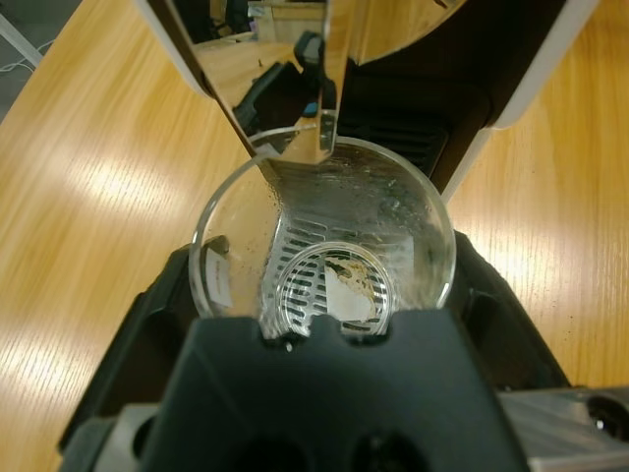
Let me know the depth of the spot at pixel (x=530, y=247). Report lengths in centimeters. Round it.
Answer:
18 cm.
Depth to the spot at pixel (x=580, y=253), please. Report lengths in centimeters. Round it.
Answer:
18 cm.
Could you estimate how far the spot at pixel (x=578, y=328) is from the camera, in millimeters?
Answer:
165 mm.
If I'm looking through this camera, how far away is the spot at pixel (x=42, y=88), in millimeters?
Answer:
285 mm.
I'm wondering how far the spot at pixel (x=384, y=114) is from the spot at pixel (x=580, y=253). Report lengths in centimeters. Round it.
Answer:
17 cm.
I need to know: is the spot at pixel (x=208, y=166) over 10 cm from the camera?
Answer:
Yes.
